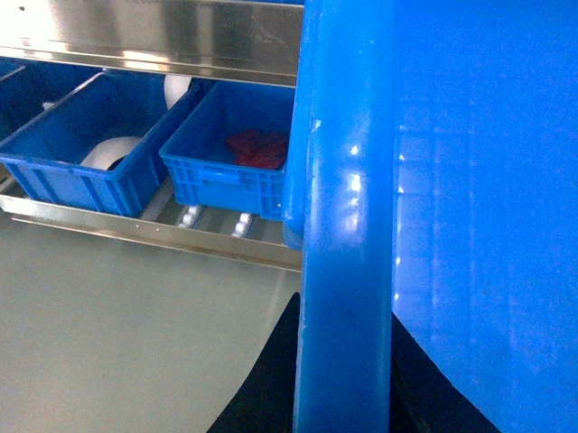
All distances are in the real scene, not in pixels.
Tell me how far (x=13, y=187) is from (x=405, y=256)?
1124 millimetres

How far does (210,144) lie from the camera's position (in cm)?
110.7

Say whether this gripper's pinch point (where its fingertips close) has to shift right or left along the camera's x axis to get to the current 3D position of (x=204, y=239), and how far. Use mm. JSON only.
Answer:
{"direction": "left", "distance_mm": 243}

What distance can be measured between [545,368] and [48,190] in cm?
105.2

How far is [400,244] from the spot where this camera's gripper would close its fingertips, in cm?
13.1

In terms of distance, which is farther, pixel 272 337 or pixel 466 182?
pixel 466 182

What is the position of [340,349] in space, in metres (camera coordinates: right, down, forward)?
(0.007, 0.022, 0.064)

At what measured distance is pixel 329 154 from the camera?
7.1 centimetres

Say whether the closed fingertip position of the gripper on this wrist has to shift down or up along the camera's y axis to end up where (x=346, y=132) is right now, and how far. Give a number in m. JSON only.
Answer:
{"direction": "up", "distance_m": 0.041}

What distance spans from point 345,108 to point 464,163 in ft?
0.624

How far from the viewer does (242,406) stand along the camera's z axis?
64mm

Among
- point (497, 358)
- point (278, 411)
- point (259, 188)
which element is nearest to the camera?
point (278, 411)

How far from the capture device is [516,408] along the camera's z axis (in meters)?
0.199

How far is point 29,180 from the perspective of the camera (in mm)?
905

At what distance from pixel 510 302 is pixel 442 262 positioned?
46 mm

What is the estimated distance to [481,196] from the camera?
231mm

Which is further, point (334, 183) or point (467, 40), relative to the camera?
point (467, 40)

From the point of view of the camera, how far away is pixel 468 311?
216 mm

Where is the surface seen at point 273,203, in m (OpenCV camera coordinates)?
(-0.067, -0.052, 0.919)

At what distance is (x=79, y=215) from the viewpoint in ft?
3.024

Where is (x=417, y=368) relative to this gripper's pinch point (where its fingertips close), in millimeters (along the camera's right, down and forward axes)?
(14, 6, -28)

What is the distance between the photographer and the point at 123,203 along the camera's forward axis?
900 millimetres

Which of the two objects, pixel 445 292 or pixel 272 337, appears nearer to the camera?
pixel 272 337

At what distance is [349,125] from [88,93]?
127.6cm

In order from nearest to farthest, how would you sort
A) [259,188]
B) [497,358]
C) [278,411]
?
[278,411]
[497,358]
[259,188]

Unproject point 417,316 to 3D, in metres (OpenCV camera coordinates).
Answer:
(0.068, 0.054, 0.213)

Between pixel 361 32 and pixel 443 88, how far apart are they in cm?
19.1
